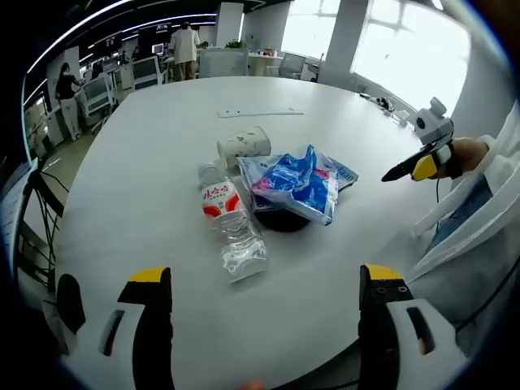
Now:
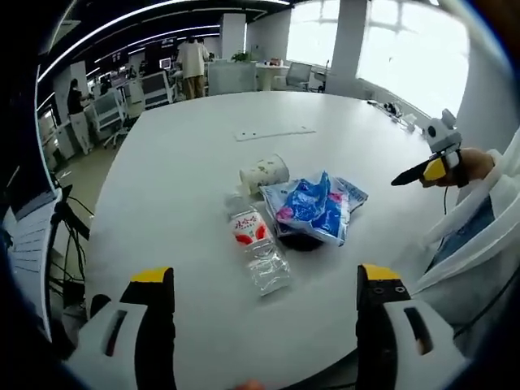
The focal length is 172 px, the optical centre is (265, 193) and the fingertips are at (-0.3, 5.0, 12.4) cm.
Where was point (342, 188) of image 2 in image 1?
[330, 165]
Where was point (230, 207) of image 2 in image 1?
[202, 177]
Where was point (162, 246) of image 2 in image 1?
[131, 222]
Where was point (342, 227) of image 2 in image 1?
[329, 204]
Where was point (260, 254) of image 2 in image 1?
[229, 229]
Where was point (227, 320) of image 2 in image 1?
[194, 308]
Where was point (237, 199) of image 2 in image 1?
[211, 169]
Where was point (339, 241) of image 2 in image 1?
[325, 219]
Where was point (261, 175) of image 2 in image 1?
[239, 146]
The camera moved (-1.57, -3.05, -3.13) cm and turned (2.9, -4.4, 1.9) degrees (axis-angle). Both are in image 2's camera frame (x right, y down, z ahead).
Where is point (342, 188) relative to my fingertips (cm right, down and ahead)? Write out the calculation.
Same point in image 1: (330, 165)
Lens distortion: too large to triangulate
Estimated depth ≈ 31.1 cm
Right of the camera ≈ 15.0 cm
Down from the camera ≈ -0.9 cm
Offset = (right, down, depth) − fingertips = (15.0, -0.9, 31.1) − (-0.3, 5.0, 12.4) = (15.3, -5.9, 18.7) cm
Would the fingertips close on that exact spot? no
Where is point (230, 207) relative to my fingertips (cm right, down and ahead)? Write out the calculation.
Same point in image 1: (202, 177)
Lens distortion: small
With the camera's turn undone = (202, 177) rotated by (-2.9, 4.4, -1.9) degrees = (216, 188)
Parallax in y = 188 − 207 = -19 px
Pixels from centre = 188 − 193 = -5 px
Depth = (focal length × move down − pixels from centre × move ahead) / parallax = (172 × (-3.05) − (-5) × (-3.13)) / (-19) = (-524.6 − 15.65) / (-19) = -540.25 / (-19) = 28.4 cm
Right of the camera = (x − centre x) × depth / focal length = (230 − 265) × 28.4 / 172 = -5.8 cm
Down from the camera = (y − centre y) × depth / focal length = (207 − 193) × 28.4 / 172 = 2.3 cm
Offset = (right, down, depth) − fingertips = (-5.8, 2.3, 28.4) − (-0.3, 5.0, 12.4) = (-5.5, -2.7, 16.0) cm
Would the fingertips close on that exact spot? no
